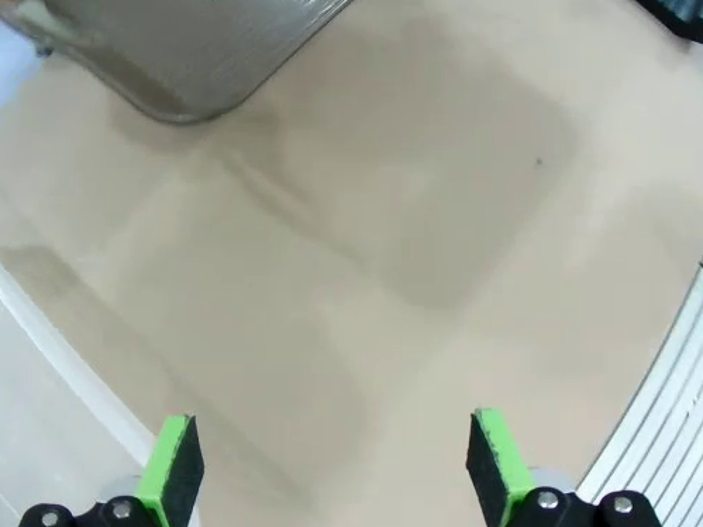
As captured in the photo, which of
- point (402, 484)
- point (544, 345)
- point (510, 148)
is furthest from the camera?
point (510, 148)

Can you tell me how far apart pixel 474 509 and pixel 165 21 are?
1.232 feet

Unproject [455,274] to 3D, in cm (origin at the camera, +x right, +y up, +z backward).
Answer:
(7.8, -0.8, -37.8)

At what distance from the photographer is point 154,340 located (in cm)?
34.7

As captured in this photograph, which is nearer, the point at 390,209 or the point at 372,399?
the point at 372,399

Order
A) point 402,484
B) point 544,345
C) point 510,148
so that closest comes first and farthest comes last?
point 402,484
point 544,345
point 510,148

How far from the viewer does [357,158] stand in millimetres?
390

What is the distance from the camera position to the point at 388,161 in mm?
391

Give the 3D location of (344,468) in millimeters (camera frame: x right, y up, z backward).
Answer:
(-4, -145, -340)

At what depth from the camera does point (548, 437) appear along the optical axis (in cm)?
35.8

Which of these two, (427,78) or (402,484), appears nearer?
(402,484)

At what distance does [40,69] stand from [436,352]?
0.43 m

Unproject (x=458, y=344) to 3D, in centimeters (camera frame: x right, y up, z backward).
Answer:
(7.9, -5.9, -36.7)

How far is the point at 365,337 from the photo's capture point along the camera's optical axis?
1.186ft

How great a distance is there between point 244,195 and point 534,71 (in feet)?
0.93

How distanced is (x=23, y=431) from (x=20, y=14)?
0.977 ft

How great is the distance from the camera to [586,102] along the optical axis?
1.393 feet

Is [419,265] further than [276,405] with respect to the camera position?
Yes

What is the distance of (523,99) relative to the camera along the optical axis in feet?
1.37

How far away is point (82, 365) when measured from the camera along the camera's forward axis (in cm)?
33.2

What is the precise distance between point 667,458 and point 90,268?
63.6cm

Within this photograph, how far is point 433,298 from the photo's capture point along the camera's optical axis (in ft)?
1.22

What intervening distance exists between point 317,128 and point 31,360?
0.29m
